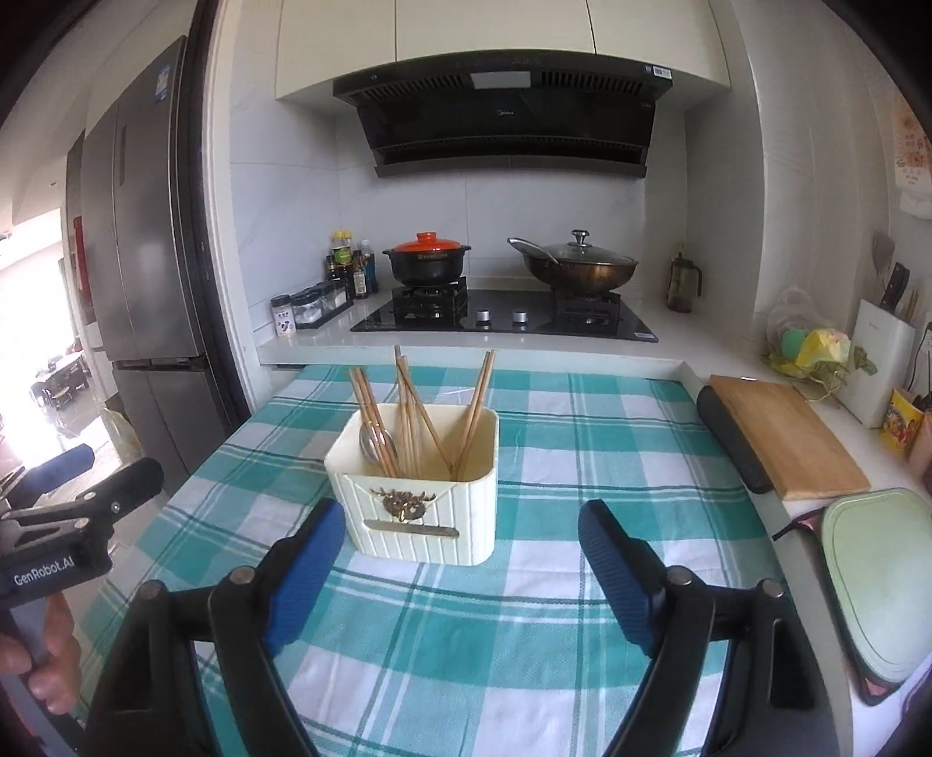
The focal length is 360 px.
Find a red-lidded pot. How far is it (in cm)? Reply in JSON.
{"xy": [429, 260], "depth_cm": 89.4}
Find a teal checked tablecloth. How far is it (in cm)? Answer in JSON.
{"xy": [583, 455], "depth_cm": 50.6}
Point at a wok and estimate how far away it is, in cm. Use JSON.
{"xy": [574, 265], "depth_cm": 77.1}
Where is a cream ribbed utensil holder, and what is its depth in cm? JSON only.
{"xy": [423, 513], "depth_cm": 31.5}
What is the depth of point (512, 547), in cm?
37.6
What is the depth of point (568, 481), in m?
0.459
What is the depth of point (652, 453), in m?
0.490
